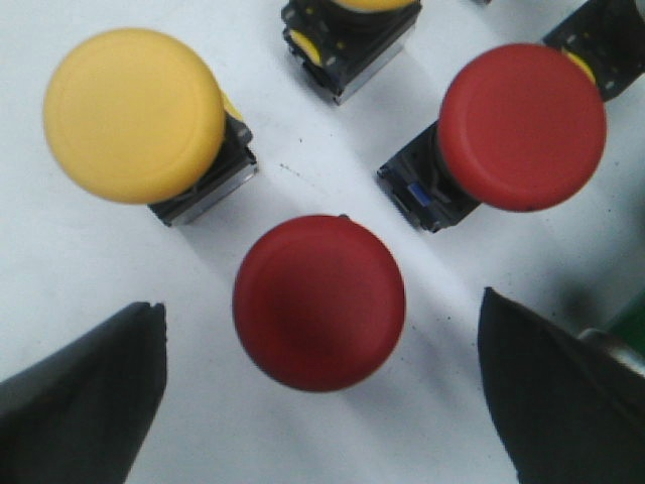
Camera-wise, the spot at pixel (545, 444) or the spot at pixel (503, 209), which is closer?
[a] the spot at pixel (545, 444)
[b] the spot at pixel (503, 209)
a

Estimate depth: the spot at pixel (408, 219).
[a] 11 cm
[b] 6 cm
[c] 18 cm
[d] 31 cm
c

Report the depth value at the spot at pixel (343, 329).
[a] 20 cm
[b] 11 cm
b

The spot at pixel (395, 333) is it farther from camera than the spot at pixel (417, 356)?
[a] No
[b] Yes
a

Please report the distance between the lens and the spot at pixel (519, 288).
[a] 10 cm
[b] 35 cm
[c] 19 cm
c

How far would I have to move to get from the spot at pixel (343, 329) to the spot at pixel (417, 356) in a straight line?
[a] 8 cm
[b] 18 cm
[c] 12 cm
a

